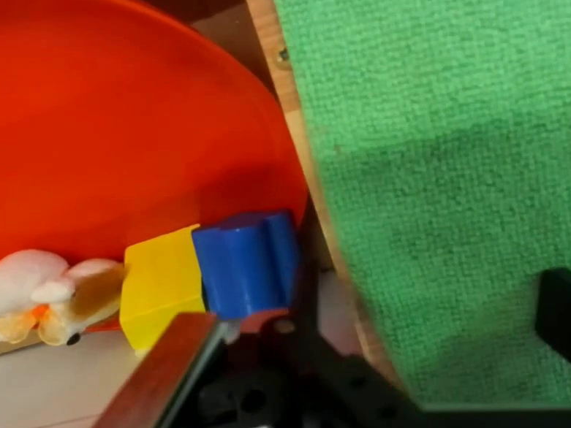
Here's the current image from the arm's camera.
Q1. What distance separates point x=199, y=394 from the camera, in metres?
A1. 0.101 m, roughly.

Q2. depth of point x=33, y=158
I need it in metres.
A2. About 0.234 m from the camera.

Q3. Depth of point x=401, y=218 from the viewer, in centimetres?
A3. The depth is 15.2 cm.

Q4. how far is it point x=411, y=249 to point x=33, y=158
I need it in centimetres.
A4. Roughly 16.4 cm in a straight line.

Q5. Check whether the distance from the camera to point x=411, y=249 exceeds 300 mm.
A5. no

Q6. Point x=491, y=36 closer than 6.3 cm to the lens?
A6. no

